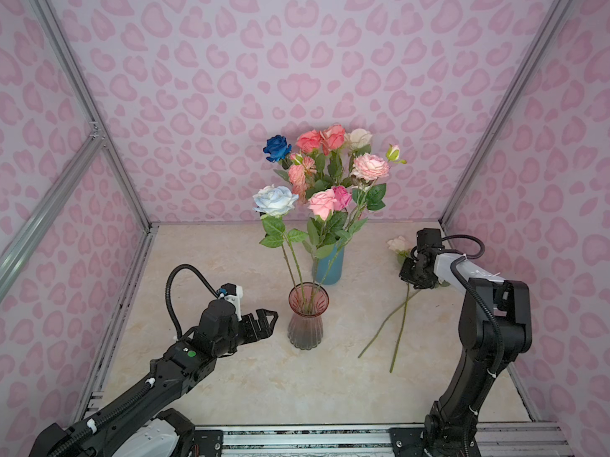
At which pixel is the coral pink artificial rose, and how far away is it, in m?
(308, 141), 0.814 m
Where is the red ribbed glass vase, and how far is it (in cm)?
(307, 301), 82.3 cm
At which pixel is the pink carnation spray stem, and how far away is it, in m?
(298, 173), 0.763 m
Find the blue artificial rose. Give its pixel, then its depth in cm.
(278, 148), 79.3 cm
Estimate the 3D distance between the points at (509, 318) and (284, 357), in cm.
55.2
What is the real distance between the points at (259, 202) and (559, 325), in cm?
80.6
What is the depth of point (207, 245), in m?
1.175
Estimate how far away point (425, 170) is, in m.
1.094
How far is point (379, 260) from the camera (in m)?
1.115
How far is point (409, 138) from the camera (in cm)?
100.3
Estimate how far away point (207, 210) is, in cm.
122.8
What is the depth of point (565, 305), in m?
0.758
